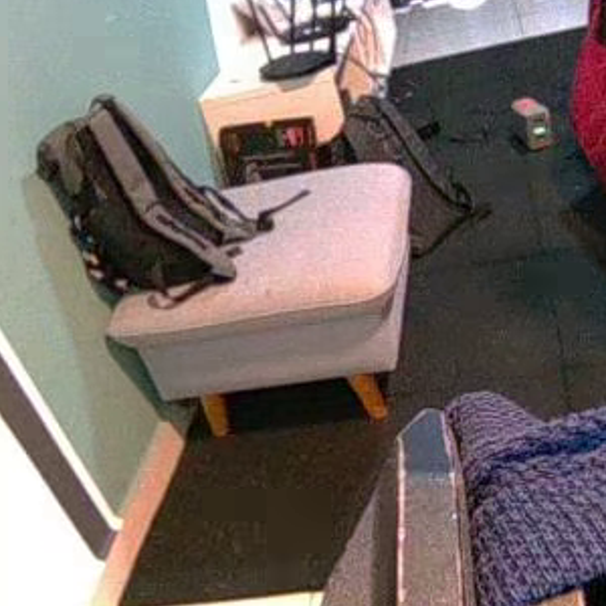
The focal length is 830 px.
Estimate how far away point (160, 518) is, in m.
1.37
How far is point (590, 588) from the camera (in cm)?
6.9
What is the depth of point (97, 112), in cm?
126.1
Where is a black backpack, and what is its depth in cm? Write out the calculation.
Pixel: (136, 215)
Opposite edges: (41, 144), (236, 274)
Apparent span = √((236 - 41)² + (274 - 144)²) = 234 px
Actual span ≈ 34.3 cm
Depth = focal length · actual span / apparent span = 830 · 34.3 / 234 = 121.7 cm
